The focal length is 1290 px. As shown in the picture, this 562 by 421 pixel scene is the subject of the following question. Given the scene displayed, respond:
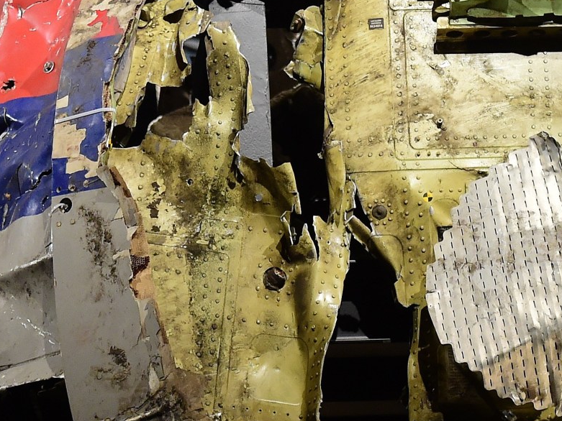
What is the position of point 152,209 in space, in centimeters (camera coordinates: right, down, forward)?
(-36, 0, 373)

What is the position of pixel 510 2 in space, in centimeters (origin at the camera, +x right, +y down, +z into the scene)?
(70, -64, 391)

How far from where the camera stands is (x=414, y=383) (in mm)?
3821

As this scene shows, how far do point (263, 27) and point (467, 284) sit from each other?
1.07 m

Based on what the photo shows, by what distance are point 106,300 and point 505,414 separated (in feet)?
3.96

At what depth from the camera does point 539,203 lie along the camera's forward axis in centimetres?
372

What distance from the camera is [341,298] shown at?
3.86m

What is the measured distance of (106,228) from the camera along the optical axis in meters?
3.67

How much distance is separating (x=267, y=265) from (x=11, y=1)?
4.00ft

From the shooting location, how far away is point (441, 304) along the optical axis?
373cm

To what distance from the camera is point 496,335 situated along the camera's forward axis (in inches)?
144

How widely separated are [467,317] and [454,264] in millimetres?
164

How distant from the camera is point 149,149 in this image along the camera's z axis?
377 centimetres

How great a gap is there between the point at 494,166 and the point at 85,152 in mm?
1200

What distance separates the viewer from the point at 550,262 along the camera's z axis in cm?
367

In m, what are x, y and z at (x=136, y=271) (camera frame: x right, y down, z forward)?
(-0.40, 0.17, 3.66)

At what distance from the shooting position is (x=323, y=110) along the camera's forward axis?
13.6 ft

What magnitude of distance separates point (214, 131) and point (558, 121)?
1041 millimetres
